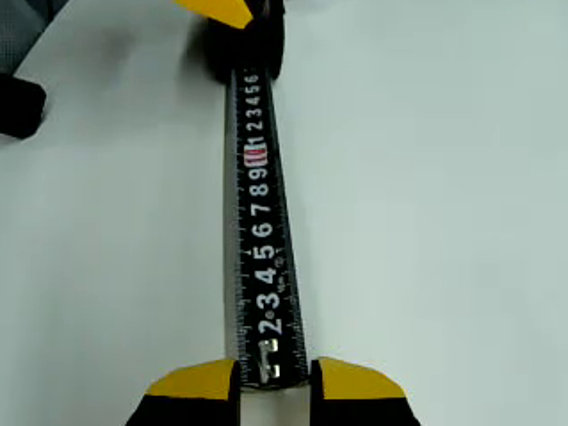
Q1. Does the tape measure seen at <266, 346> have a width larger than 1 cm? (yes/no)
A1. Yes

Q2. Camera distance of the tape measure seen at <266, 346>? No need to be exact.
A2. 11 cm

